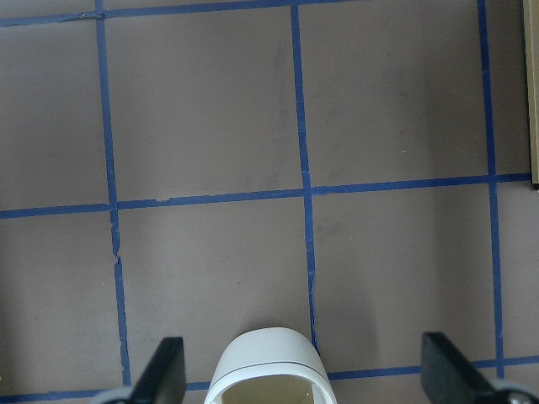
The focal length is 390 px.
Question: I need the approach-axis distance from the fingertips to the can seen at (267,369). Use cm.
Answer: Around 20.5 cm

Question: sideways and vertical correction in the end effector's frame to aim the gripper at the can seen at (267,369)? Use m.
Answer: 0.017 m to the left, 0.123 m down

